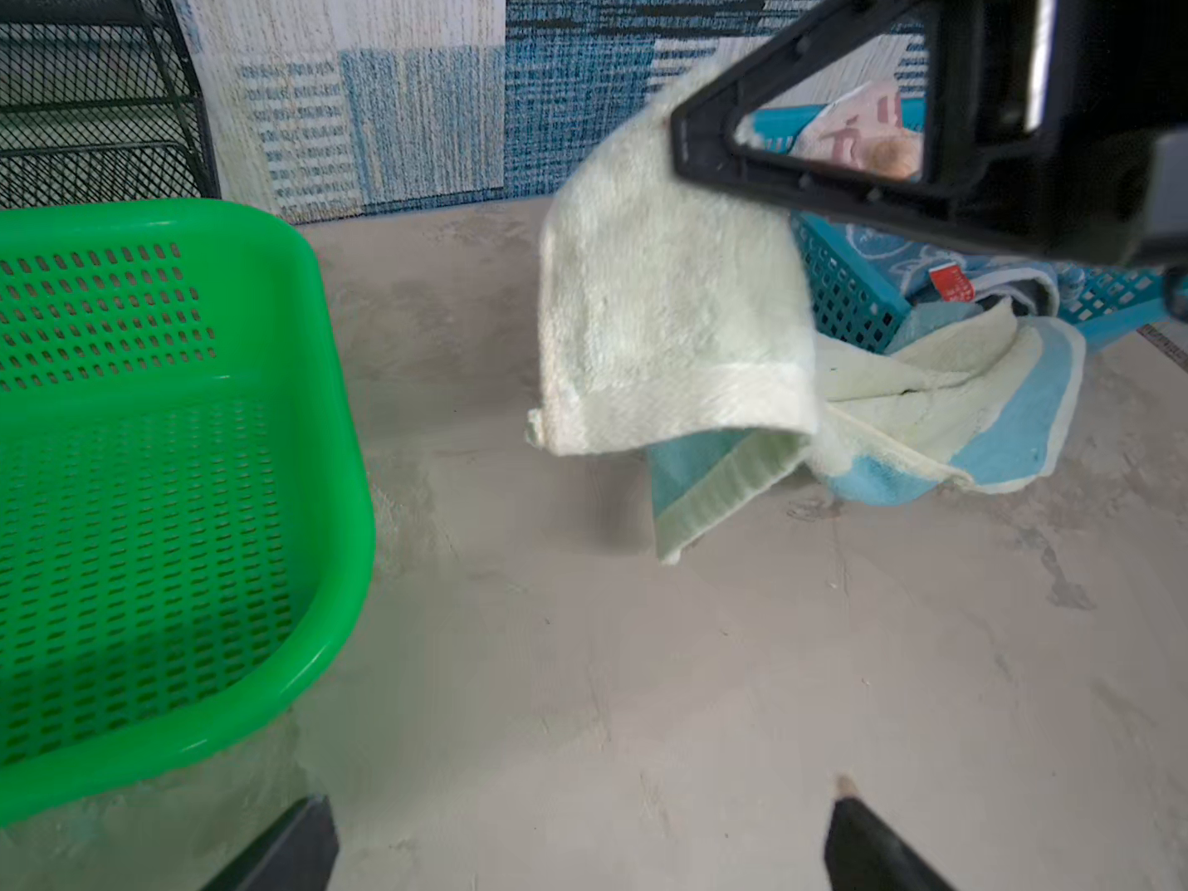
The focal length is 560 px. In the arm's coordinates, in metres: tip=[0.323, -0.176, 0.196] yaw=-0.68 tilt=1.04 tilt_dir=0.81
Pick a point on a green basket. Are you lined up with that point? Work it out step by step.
Green basket: pixel (94, 525)
Where the gripper would land, going straight down: (523, 814)
Gap right in the image ≈ -0.225 m
Gap up in the image ≈ 0.120 m
Image right, in the arm's axes = (cos(yaw), sin(yaw)) = (cos(-0.68), sin(-0.68)) = (0.778, -0.629)
Image up, in the arm's axes = (-sin(yaw), cos(yaw)) = (0.629, 0.778)
Move = gap right × image right + gap up × image up = -0.225 × (0.778, -0.629) + 0.120 × (0.629, 0.778) = (-0.100, 0.235) m
Target = tip + move = (0.323, -0.176) + (-0.100, 0.235) = (0.223, 0.059) m
Distance to move = √((-0.100)² + 0.235²) = 0.255 m
Lined up (within 0.02 m)? 0.255 ≥ 0.02, so no
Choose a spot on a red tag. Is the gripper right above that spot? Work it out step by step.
Red tag: pixel (952, 283)
Where the gripper would land, going straight down: (523, 814)
Gap right in the image ≈ 0.247 m
Gap up in the image ≈ 0.255 m
Image right, in the arm's axes = (cos(yaw), sin(yaw)) = (cos(-0.68), sin(-0.68)) = (0.778, -0.629)
Image up, in the arm's axes = (-sin(yaw), cos(yaw)) = (0.629, 0.778)
Move = gap right × image right + gap up × image up = 0.247 × (0.778, -0.629) + 0.255 × (0.629, 0.778) = (0.353, 0.043) m
Target = tip + move = (0.323, -0.176) + (0.353, 0.043) = (0.676, -0.133) m
Distance to move = √(0.353² + 0.043²) = 0.356 m
Lined up (within 0.02 m)? 0.356 ≥ 0.02, so no
